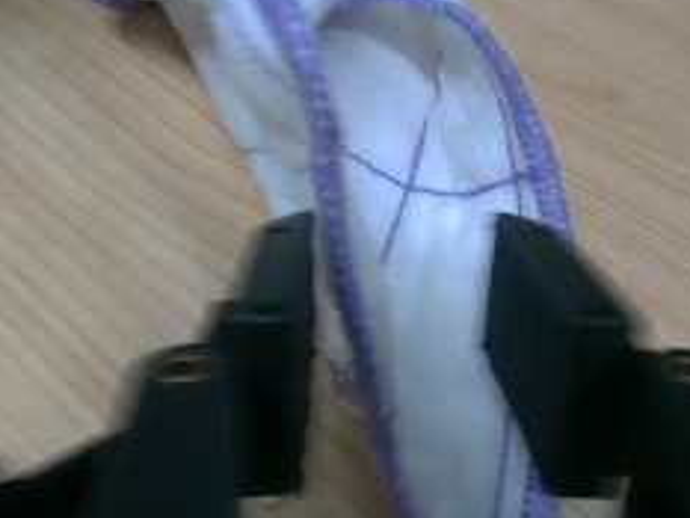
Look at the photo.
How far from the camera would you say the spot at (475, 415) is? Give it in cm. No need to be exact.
Roughly 11 cm
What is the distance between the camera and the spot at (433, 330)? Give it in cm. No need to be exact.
Roughly 12 cm
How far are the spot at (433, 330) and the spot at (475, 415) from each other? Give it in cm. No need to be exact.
Roughly 2 cm
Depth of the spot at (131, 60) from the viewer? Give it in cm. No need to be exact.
Roughly 19 cm
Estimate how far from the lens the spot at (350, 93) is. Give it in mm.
Roughly 166 mm
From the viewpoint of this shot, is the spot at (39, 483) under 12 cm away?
Yep
